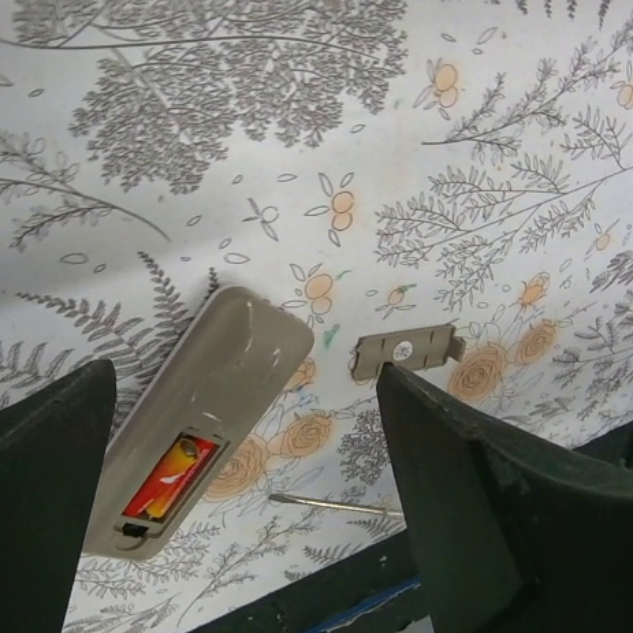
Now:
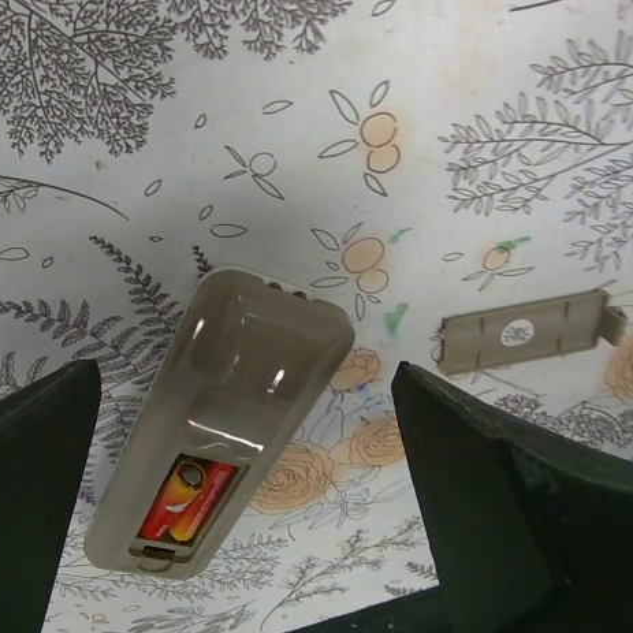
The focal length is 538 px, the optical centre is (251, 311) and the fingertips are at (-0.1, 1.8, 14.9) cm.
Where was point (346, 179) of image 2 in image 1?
[318, 232]
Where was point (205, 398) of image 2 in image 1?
[210, 385]
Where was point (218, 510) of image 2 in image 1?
[193, 486]
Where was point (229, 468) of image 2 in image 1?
[211, 446]
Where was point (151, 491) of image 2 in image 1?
[146, 468]
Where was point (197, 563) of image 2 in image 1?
[160, 543]
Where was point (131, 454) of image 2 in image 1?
[132, 437]
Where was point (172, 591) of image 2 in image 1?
[111, 587]
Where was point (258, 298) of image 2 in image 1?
[262, 308]
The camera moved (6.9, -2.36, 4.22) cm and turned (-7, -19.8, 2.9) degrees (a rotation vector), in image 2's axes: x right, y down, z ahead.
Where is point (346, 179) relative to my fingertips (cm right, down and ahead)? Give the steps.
Same point in image 1: (318, 232)
Lens distortion: small
With the camera's turn undone = (318, 232) rotated by (7, 19.8, -2.9) degrees = (522, 141)
Shift in x = 522 - 346 = 176 px
Pixels from centre = 522 - 251 = 271 px
Depth = (focal length * move right - pixels from centre * move ahead) / shift = (538 * 6.9 - 271 * 4.22) / 176 = (3712.2 - 1143.62) / 176 = 2568.58 / 176 = 14.6 cm
Right of the camera = (x - centre x) * depth / focal length = (346 - 251) * 14.6 / 538 = 2.6 cm
Down from the camera = (y - centre y) * depth / focal length = (179 - 311) * 14.6 / 538 = -3.6 cm
Offset = (right, down, depth) - fingertips = (2.6, -3.6, 14.6) - (-0.1, 1.8, 14.9) = (2.7, -5.4, -0.3) cm
Between the fingers? no
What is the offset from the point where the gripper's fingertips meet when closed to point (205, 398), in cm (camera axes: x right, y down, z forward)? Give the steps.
Same point in image 1: (210, 385)
Lens distortion: small
With the camera's turn undone = (210, 385) rotated by (7, 19.8, -2.9) degrees = (402, 317)
Shift in x = 402 - 205 = 197 px
Pixels from centre = 402 - 251 = 151 px
Depth = (focal length * move right - pixels from centre * move ahead) / shift = (538 * 6.9 - 151 * 4.22) / 197 = (3712.2 - 637.22) / 197 = 3074.98 / 197 = 15.6 cm
Right of the camera = (x - centre x) * depth / focal length = (205 - 251) * 15.6 / 538 = -1.3 cm
Down from the camera = (y - centre y) * depth / focal length = (398 - 311) * 15.6 / 538 = 2.5 cm
Offset = (right, down, depth) - fingertips = (-1.3, 2.5, 15.6) - (-0.1, 1.8, 14.9) = (-1.2, 0.7, 0.7) cm
Between the fingers? yes
